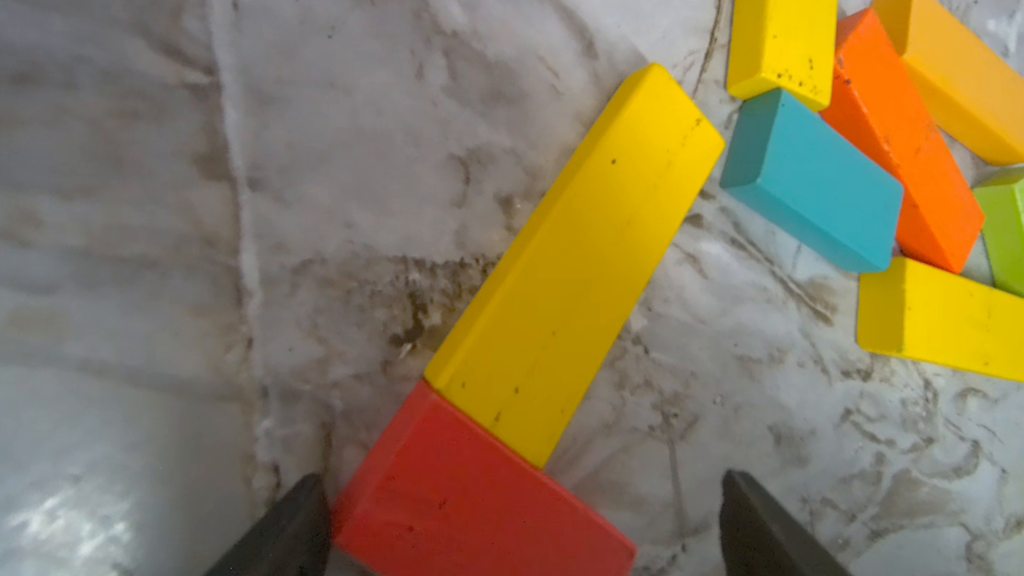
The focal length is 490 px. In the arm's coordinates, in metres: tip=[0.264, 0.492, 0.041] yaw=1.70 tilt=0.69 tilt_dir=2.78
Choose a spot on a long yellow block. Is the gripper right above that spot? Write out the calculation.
Long yellow block: at (576, 259)
Going straight down, the gripper lands at: (522, 492)
Error right in the picture ~ 0.012 m
Error up in the picture ~ 0.045 m
Picture right, in the arm's axes = (cos(yaw), sin(yaw)) = (cos(1.70), sin(1.70)) = (-0.129, 0.992)
Picture up, in the arm's axes = (-sin(yaw), cos(yaw)) = (-0.992, -0.129)
Move = error right * picture right + error up * picture up = 0.012 * (-0.129, 0.992) + 0.045 * (-0.992, -0.129) = (-0.046, 0.006) m
Target = tip + move = (0.264, 0.492) + (-0.046, 0.006) = (0.218, 0.498) m
Length of the move = sqrt((-0.046)**2 + 0.006**2) = 0.046 m
Lined up (within 0.02 m)? 0.046 >= 0.02, so no
